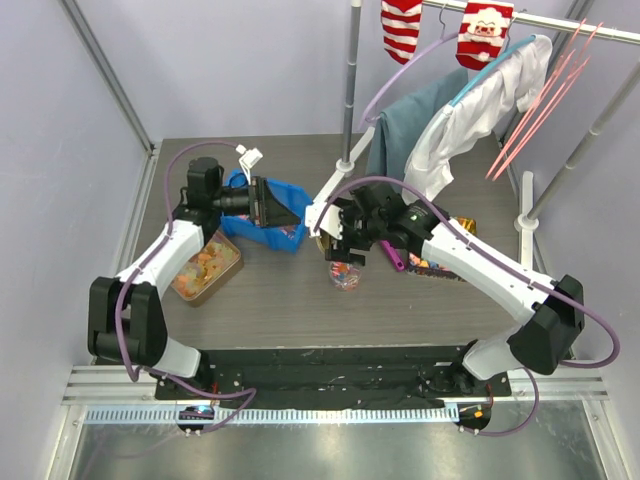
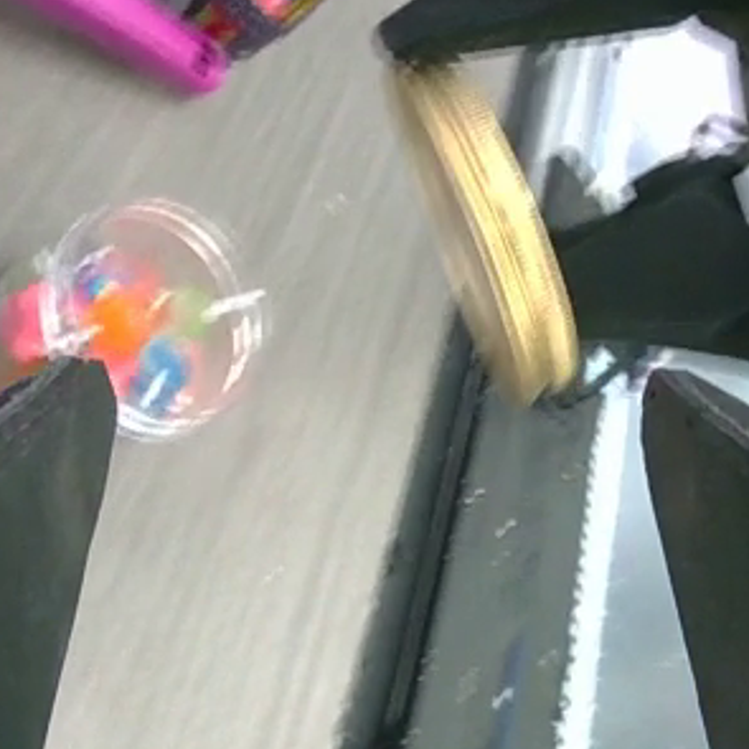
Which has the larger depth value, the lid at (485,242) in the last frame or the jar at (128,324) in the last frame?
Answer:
the jar
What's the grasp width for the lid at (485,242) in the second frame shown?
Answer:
2.0 centimeters
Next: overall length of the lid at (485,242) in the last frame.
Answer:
7.2 centimeters
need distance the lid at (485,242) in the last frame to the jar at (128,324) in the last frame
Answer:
19.8 centimeters
